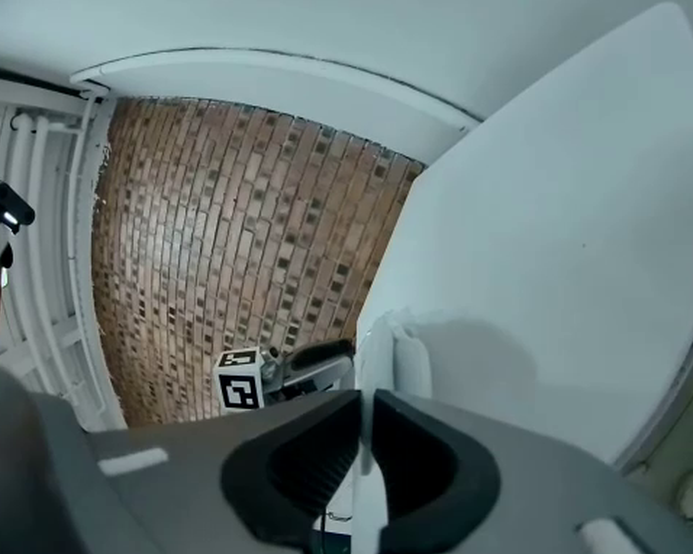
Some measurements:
Question: Which is further off, the spot at pixel column 335, row 289 or the spot at pixel column 434, row 358?
Answer: That's the spot at pixel column 335, row 289.

Question: please estimate depth for the spot at pixel column 292, row 261
Report lengths in centimetres.
Answer: Somewhere near 90.7 centimeters.

Question: How far back from the lens is the spot at pixel column 408, row 254 in centimetres?
Answer: I'd say 49.0 centimeters.

Question: What depth does the camera see the spot at pixel column 202, row 224 at in centimetres?
Answer: About 89.3 centimeters.

